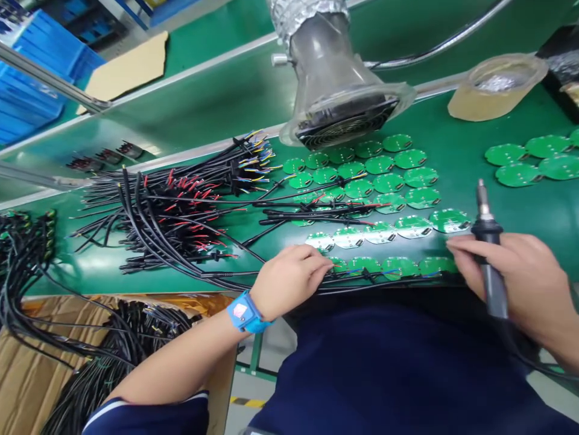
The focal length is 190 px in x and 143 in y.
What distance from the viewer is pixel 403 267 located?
24.3 centimetres

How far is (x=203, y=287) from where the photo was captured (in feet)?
1.665

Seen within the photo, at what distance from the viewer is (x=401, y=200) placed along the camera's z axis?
0.275m

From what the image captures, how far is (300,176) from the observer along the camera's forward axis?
34.9 centimetres

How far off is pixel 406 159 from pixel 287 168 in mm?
199

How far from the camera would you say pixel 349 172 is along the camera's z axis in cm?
31.9

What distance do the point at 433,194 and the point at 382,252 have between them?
131 millimetres

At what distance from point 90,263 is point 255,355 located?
0.855 metres

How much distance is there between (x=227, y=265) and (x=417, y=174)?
0.380 metres

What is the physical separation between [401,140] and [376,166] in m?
0.069

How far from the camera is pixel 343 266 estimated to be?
10.62 inches

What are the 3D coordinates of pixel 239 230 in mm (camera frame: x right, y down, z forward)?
(-95, 32, 365)

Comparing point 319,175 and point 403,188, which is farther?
point 319,175

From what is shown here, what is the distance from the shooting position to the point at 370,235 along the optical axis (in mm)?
272

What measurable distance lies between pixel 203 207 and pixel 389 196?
324 mm

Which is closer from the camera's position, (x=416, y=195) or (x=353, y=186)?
(x=416, y=195)

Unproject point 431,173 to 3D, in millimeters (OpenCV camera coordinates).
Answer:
(211, -87, 275)

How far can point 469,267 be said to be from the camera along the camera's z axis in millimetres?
190

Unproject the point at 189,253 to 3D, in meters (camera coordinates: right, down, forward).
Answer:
(-0.183, 0.088, 0.355)

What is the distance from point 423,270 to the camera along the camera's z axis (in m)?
0.235
